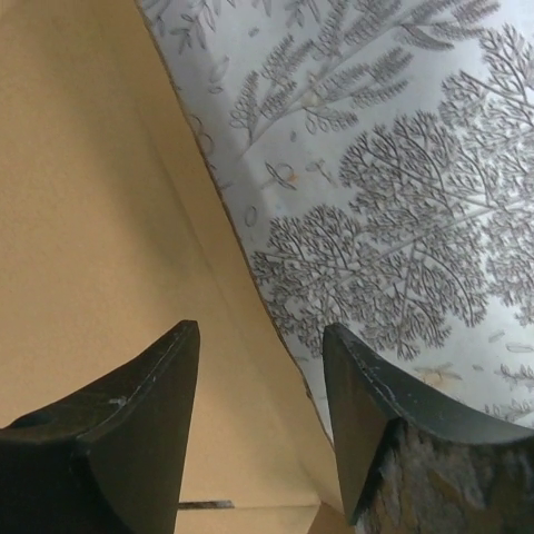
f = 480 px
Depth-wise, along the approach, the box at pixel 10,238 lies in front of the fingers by 5.3 cm.
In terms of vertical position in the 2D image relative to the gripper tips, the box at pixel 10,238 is further up.
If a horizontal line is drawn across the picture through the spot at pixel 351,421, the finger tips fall above it.
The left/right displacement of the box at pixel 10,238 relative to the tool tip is 10.1 cm left.
